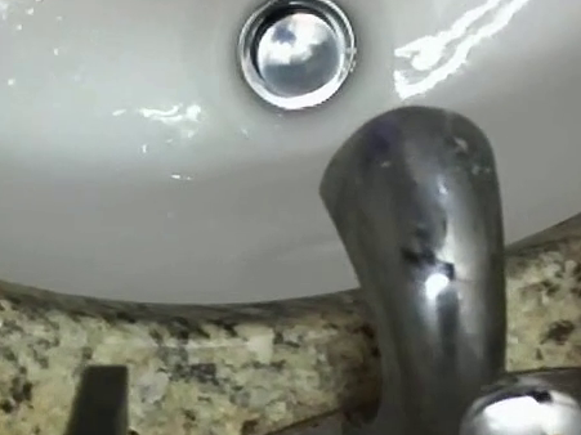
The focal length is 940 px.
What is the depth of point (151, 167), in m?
0.312
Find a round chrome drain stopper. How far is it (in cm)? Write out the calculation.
Pixel: (296, 49)
Edges: (254, 92), (338, 8)
Apparent span = √((338 − 254)² + (92 − 8)²) = 119 px
Real span ≈ 3.7 cm
Depth = focal length × real span ÷ apparent span = 940 × 3.7 ÷ 119 = 29.2 cm
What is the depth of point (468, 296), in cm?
22.9
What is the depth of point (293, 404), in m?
0.332
